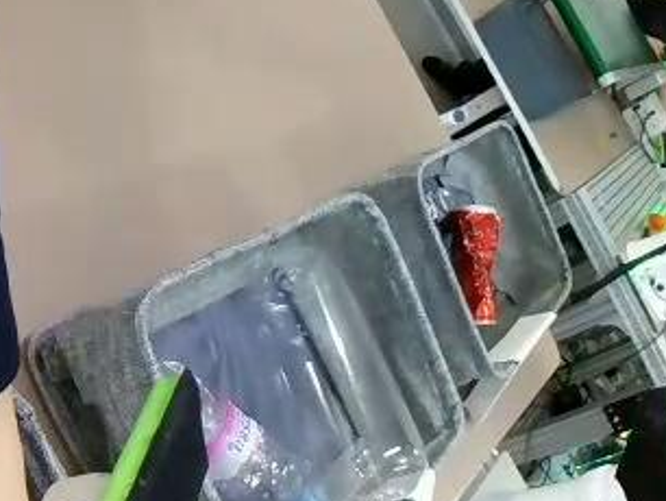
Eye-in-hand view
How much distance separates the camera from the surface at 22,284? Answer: Roughly 491 mm from the viewpoint.
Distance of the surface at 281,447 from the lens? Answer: I'd estimate 595 mm.
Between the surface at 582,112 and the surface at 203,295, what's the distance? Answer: It's about 1834 mm.
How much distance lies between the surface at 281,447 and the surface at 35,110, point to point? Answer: They're about 315 mm apart.
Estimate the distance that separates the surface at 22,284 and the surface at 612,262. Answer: Approximately 1707 mm.
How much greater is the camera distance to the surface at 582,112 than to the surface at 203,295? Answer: 1587 mm farther.
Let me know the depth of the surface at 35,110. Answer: The camera is 554 mm from the surface at 35,110.
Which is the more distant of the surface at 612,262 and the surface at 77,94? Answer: The surface at 612,262, it's more distant.
